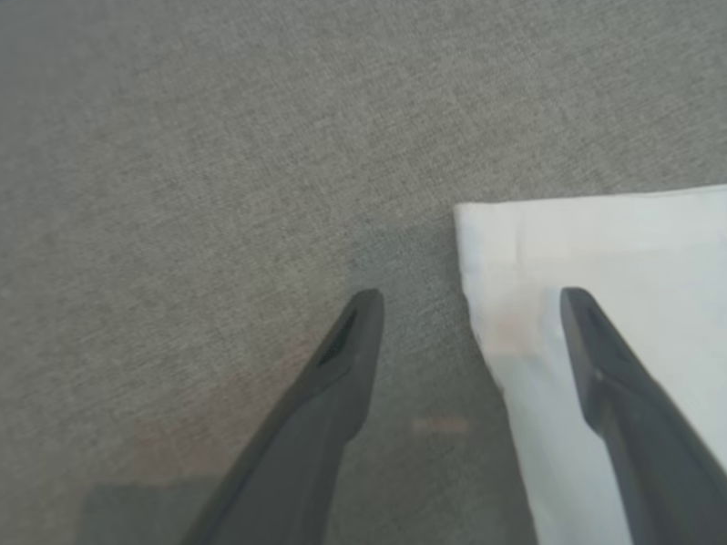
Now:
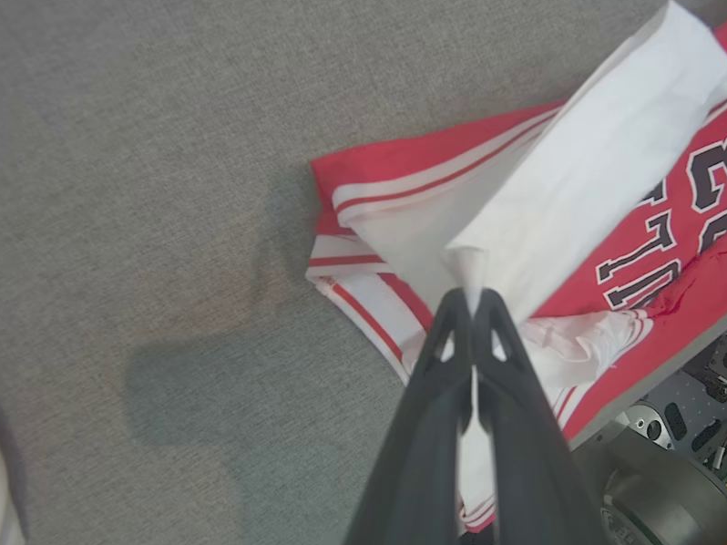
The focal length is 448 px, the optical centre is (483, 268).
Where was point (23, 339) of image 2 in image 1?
out of view
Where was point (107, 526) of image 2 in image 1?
out of view
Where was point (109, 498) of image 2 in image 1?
out of view
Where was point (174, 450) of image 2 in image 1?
out of view
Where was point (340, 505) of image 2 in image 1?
out of view
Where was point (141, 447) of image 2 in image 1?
out of view
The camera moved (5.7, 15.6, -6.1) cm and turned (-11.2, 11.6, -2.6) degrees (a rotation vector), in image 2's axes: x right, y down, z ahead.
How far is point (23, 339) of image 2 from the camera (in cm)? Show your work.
Same point in image 1: out of view, so can't triangulate
Estimated depth: about 15.9 cm
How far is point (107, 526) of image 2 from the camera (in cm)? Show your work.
Same point in image 1: out of view, so can't triangulate
Estimated depth: about 17.6 cm
